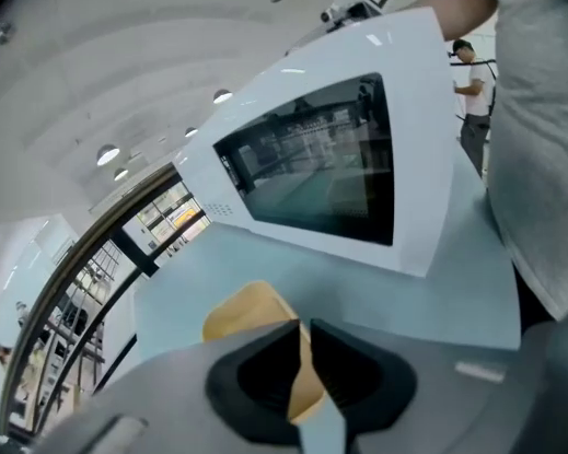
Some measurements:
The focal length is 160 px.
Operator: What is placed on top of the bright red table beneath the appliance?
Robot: The table is pale blue, not red; a white microwave sits on it.
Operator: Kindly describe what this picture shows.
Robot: A wrist-mounted camera view shows a black gripper over a pale blue table bearing a white microwave and a light wooden-coloured object, with people and ceiling lights in a large indoor space beyond.
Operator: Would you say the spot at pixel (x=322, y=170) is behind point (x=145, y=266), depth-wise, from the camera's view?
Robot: no
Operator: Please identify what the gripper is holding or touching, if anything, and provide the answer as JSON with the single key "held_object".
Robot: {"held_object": "light wooden utensil"}
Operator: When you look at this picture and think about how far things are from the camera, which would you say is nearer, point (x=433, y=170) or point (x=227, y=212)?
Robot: point (x=433, y=170)
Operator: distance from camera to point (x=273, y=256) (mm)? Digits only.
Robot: 328
